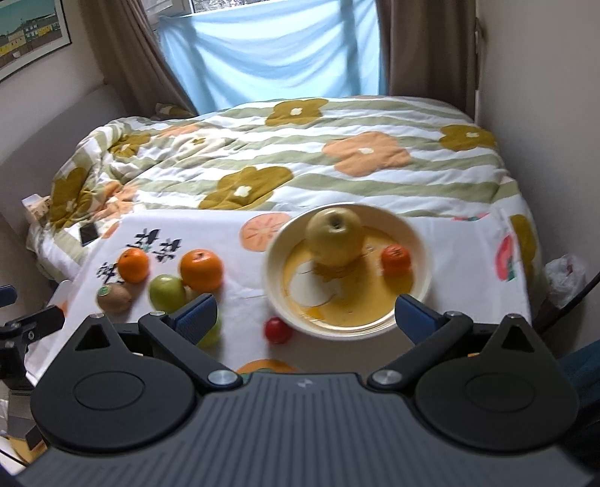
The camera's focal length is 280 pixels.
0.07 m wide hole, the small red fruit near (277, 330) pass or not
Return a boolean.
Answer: True
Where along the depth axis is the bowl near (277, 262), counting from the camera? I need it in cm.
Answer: 35.0
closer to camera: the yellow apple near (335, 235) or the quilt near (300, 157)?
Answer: yellow apple
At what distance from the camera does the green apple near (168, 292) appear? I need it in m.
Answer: 0.311
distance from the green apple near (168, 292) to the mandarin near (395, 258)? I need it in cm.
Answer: 27.7
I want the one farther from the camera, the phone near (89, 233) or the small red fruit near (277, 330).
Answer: phone
